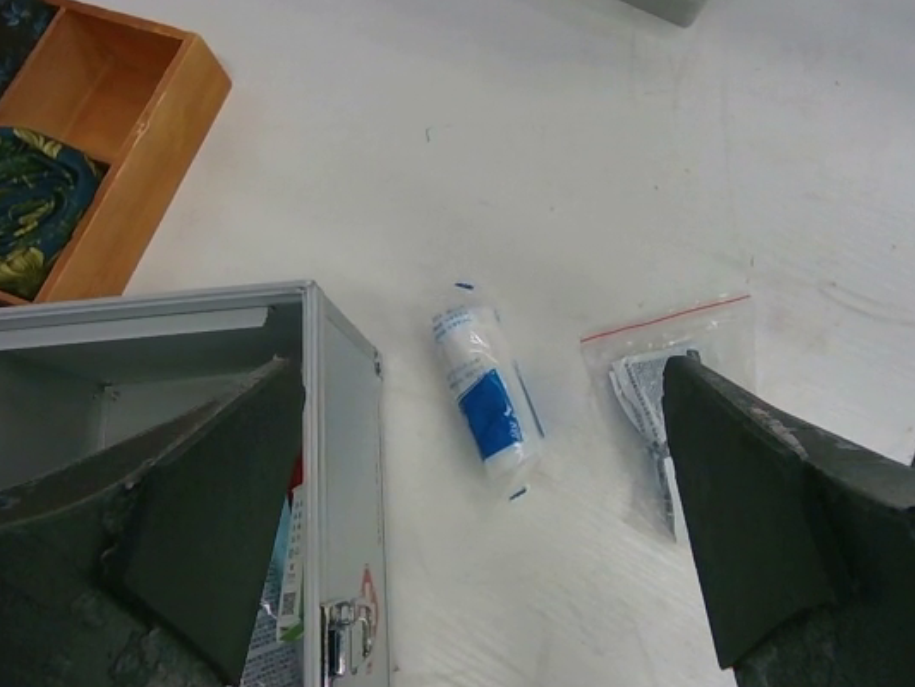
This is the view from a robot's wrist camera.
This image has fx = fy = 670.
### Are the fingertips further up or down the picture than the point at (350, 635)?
Up.

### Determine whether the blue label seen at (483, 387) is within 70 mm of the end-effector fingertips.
No.

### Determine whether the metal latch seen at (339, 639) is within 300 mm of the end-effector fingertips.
Yes.

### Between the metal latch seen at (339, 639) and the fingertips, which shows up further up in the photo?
The fingertips.

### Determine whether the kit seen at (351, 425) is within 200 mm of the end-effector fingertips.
Yes.

